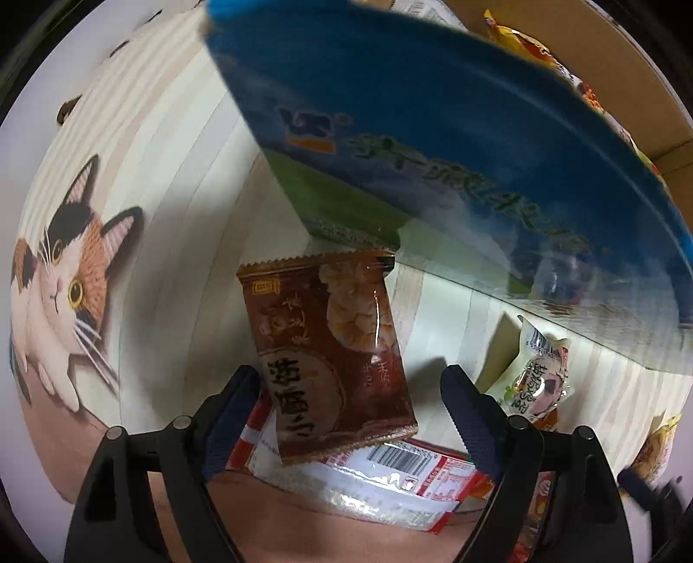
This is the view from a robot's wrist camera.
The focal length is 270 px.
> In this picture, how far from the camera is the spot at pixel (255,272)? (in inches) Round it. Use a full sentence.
Relative to the camera, the spot at pixel (255,272) sits at a depth of 4 in.
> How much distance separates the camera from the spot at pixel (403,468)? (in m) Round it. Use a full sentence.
The camera sees the spot at pixel (403,468) at a depth of 0.12 m.
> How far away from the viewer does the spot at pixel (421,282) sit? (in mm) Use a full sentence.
From the lens, the spot at pixel (421,282) is about 129 mm away.
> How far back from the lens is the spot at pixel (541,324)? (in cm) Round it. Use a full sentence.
The camera is separated from the spot at pixel (541,324) by 13 cm.
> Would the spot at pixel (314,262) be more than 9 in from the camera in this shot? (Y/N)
N
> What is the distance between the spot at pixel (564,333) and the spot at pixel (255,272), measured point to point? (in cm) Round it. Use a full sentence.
The estimated distance from the spot at pixel (255,272) to the spot at pixel (564,333) is 18 cm.
